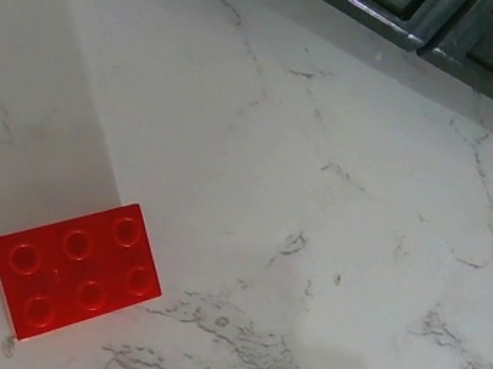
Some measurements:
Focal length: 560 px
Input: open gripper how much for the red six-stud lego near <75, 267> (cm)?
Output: approx. 3.1 cm
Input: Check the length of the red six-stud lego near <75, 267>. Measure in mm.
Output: approx. 47 mm
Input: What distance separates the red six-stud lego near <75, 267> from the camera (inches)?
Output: approx. 6.8 in
